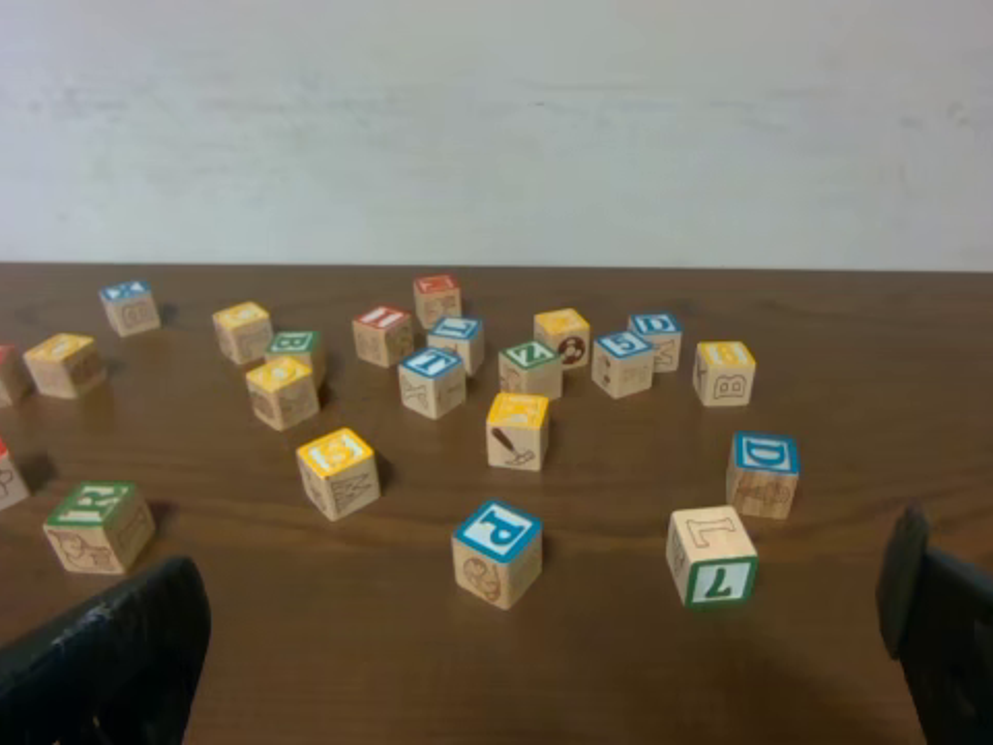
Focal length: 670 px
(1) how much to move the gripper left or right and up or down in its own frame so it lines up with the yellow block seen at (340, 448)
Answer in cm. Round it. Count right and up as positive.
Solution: -10, -11
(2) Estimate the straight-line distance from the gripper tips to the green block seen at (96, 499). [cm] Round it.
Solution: 30
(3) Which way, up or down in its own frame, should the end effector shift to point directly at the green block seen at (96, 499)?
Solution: down
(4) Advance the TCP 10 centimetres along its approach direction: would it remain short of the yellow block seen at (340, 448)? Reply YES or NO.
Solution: YES
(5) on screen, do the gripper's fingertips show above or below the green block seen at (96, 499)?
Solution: below
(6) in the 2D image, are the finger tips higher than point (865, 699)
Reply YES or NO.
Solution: YES
